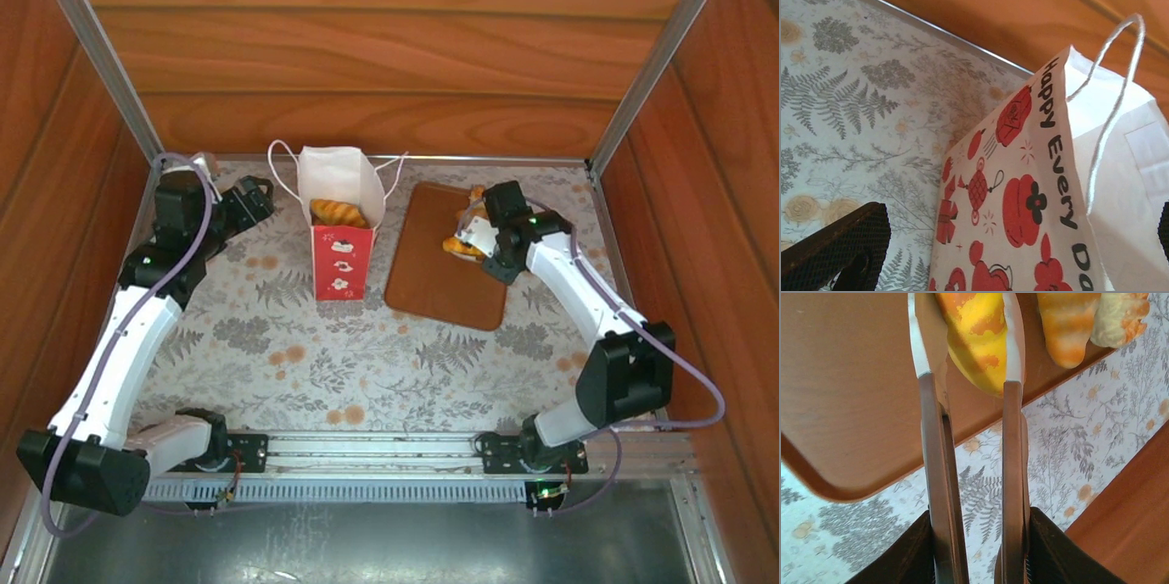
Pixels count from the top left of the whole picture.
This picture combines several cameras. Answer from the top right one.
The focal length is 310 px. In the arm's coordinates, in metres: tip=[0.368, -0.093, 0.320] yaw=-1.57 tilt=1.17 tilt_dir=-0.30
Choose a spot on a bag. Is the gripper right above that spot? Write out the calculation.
Bag: at (1003, 221)
Going straight down, the gripper lands at: (848, 288)
Error right in the picture ≈ 0.080 m
Error up in the picture ≈ 0.043 m
Picture right, in the arm's axes = (cos(yaw), sin(yaw)) = (cos(-1.57), sin(-1.57)) = (0.001, -1.000)
Picture up, in the arm's axes = (-sin(yaw), cos(yaw)) = (1.000, 0.001)
Move = error right * picture right + error up * picture up = 0.080 * (0.001, -1.000) + 0.043 * (1.000, 0.001) = (0.043, -0.080) m
Target = tip + move = (0.368, -0.093) + (0.043, -0.080) = (0.411, -0.173) m
Distance to move = sqrt(0.043^2 + (-0.080)^2) = 0.091 m
Lined up (within 0.02 m)? 0.091 >= 0.02, so no
